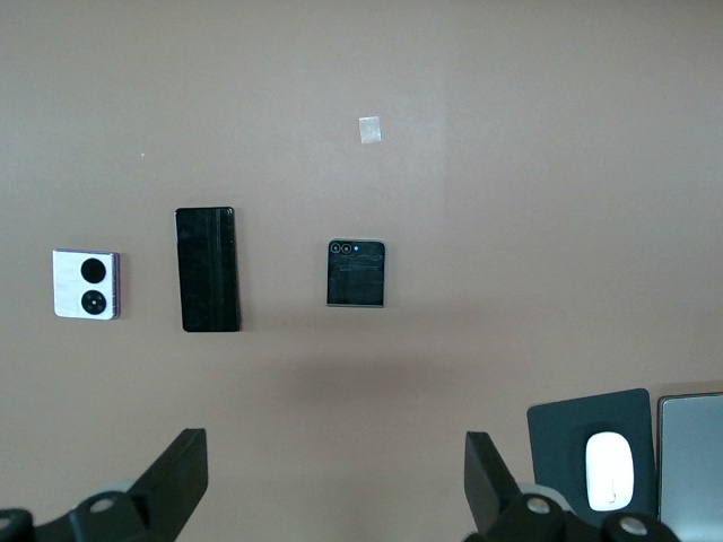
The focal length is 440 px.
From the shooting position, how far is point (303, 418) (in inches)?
22.87

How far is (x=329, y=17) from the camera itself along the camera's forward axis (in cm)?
51.1

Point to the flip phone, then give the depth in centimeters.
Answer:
(356,272), 55.1 centimeters

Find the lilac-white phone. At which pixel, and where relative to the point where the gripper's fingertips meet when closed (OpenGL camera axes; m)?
(85, 286), offset (-0.340, 0.049, -0.380)

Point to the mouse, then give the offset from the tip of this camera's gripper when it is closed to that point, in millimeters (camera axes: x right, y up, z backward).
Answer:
(609, 470), offset (330, -192, -404)

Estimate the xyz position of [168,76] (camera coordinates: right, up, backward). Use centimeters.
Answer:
(-23.6, 24.0, -52.2)

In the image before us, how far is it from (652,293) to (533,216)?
18.4cm

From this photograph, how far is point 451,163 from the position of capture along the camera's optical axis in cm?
53.4

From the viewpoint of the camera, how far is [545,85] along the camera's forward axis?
520mm

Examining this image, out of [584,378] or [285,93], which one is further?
[584,378]

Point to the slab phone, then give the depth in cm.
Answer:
(209,270), 54.7 cm

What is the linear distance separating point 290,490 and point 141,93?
546 mm

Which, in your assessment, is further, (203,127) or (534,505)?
(203,127)

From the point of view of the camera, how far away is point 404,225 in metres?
0.545

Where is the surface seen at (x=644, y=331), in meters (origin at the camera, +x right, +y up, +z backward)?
(0.361, -0.072, -0.561)

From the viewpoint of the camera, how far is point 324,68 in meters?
0.519

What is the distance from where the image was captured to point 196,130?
0.531 metres

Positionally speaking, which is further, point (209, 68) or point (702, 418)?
point (702, 418)

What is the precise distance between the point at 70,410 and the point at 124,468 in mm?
106

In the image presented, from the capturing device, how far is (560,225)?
54.3 centimetres

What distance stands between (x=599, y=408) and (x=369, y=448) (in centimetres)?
30.8
